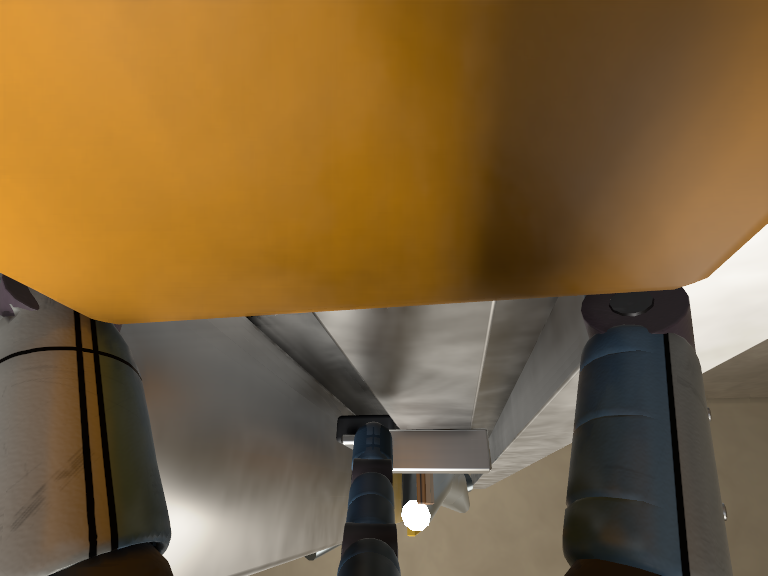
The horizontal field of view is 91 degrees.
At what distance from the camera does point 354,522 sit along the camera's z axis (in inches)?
5.13

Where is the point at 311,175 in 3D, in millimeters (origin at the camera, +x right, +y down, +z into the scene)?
(-6, -9, 31)

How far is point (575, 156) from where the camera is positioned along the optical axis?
1.15 inches

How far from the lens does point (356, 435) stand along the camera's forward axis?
0.579 feet

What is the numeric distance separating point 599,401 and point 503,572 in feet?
13.847

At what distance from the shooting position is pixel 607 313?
0.073m

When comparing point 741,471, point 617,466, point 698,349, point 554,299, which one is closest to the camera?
point 617,466

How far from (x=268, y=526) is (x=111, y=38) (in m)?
0.261

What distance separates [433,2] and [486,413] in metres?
0.476

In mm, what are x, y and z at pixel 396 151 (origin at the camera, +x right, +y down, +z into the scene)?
(1, -10, 29)

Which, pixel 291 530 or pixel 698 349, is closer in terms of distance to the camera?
pixel 698 349

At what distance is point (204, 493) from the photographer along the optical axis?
0.556 feet

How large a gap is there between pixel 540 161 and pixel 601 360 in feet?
0.165

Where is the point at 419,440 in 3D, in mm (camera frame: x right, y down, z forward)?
(24, 103, 255)

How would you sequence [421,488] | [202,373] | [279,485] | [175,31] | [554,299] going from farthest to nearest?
[421,488] → [279,485] → [554,299] → [202,373] → [175,31]

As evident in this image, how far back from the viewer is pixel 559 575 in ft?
10.663

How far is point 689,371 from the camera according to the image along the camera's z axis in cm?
6.0

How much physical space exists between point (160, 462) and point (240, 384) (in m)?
0.062

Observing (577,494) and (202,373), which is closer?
(577,494)

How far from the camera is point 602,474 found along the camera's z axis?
5.2cm

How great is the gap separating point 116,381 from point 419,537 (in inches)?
165.81

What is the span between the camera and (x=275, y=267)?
0.043 m

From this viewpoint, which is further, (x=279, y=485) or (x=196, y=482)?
(x=279, y=485)
